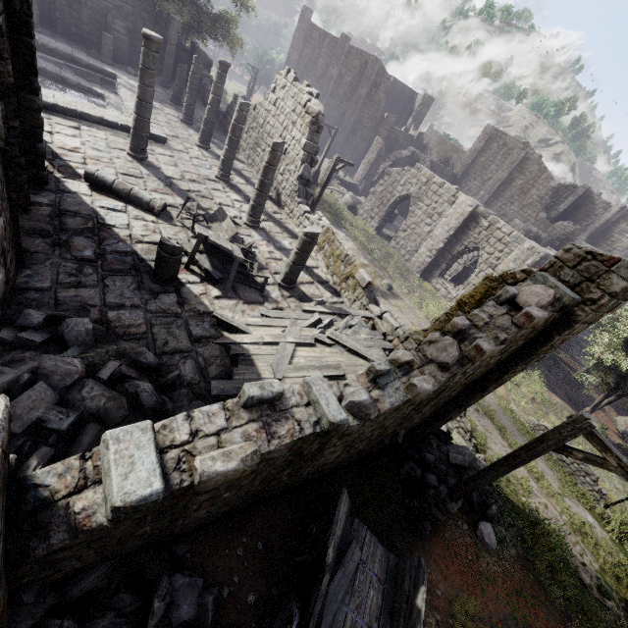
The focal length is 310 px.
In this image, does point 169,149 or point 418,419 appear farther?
point 169,149

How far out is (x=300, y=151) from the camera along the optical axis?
13.9m

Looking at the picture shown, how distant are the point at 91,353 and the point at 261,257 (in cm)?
670

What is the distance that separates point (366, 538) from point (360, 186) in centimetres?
3218

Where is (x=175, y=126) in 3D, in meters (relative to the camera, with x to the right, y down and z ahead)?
(-7.56, -10.23, 17.09)

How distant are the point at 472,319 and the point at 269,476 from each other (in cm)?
458

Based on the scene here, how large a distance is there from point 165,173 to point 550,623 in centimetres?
1823

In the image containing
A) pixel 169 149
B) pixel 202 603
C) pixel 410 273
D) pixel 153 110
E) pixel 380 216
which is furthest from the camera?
pixel 380 216

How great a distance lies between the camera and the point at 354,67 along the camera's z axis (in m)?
38.5

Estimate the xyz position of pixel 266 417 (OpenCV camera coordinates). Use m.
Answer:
(-0.63, 1.37, 4.16)

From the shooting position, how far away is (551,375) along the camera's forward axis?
845 inches

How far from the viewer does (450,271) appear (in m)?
26.0

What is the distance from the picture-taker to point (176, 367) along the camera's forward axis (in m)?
6.48

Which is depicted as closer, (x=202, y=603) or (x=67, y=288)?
(x=202, y=603)

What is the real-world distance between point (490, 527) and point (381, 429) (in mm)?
5612

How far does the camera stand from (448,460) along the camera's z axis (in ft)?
32.0

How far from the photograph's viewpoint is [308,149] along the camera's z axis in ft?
45.0

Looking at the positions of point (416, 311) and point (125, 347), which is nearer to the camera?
point (125, 347)

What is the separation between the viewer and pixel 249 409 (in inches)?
162

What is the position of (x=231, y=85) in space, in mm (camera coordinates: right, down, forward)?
(-13294, -36578, 50344)

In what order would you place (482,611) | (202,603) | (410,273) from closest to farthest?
(202,603) < (482,611) < (410,273)

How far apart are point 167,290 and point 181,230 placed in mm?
3158

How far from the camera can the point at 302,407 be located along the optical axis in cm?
446
